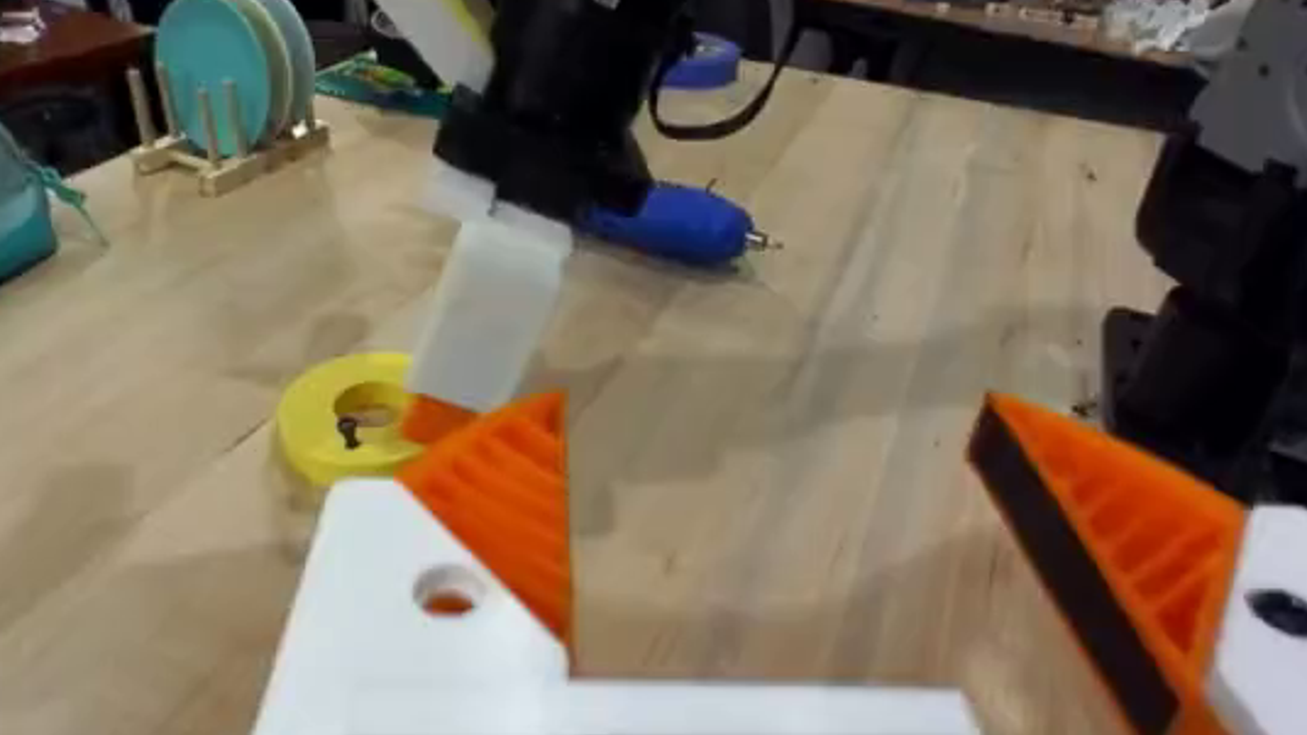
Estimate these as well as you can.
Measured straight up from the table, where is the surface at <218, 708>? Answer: Around 0.0 in
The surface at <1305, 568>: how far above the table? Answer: Around 6.8 in
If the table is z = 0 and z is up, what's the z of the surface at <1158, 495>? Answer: Around 6.6 in
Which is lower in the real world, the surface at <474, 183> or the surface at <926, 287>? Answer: The surface at <926, 287>
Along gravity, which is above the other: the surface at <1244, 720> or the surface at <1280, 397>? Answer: The surface at <1244, 720>
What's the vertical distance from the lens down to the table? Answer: Around 11.2 in
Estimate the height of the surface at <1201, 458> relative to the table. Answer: Around 0.6 in
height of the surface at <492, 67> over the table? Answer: Around 7.8 in
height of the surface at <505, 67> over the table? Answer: Around 7.8 in
